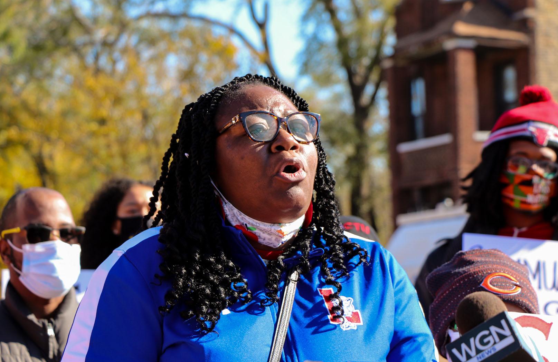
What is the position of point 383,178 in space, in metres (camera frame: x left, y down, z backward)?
(-4.67, -0.12, -38.61)

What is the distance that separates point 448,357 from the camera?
2116 mm

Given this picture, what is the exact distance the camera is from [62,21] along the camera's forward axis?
22.0m

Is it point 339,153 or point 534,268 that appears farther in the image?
point 339,153

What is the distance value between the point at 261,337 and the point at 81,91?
666 inches

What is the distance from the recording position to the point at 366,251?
113 inches

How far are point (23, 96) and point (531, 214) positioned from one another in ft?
59.3

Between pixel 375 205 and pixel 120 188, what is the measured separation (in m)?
27.4

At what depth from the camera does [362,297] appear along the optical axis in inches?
109

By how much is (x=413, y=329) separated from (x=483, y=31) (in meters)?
21.6

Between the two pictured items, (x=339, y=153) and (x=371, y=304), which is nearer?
(x=371, y=304)

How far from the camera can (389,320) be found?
2.74 m

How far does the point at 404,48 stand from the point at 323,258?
888 inches

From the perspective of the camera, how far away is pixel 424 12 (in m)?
24.9

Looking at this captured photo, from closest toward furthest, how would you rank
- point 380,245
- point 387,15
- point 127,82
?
point 380,245 → point 127,82 → point 387,15

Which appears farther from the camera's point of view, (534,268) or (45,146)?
(45,146)

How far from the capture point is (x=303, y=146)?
9.21ft

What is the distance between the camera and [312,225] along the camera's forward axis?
2975 millimetres

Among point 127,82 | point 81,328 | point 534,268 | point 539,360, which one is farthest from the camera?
point 127,82

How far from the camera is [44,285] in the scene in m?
4.65

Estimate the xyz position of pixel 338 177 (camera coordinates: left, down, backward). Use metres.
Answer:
(-1.89, -0.11, -27.63)

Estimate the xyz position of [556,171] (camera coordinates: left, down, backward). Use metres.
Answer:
(-1.56, -0.05, -4.85)

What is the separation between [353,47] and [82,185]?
11071mm
